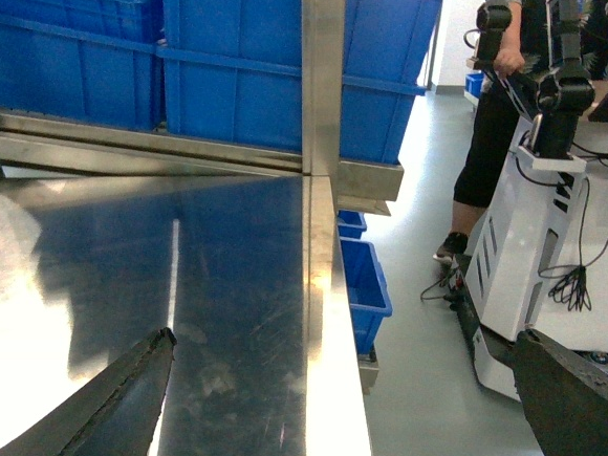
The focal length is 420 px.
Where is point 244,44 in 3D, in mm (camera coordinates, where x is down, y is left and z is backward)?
(-315, 102, -735)

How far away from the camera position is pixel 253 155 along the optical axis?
2.596 ft

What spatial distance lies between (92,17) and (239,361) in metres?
0.71

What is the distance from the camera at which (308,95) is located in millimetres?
691

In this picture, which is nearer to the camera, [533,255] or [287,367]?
[287,367]

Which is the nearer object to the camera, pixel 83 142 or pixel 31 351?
pixel 31 351

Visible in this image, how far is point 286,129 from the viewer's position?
80.3 cm

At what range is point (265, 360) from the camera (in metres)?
0.37

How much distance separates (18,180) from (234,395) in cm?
63.4

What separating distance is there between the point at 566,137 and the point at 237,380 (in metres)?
0.96

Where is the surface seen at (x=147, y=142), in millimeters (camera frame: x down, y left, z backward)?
(-158, 289, -779)

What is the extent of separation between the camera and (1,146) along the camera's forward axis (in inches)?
29.15

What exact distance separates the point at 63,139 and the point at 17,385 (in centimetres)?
55.8

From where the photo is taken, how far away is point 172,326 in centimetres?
40.9

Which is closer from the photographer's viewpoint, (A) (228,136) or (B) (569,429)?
(B) (569,429)

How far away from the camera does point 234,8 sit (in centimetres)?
71.0

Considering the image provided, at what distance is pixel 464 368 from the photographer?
1401mm
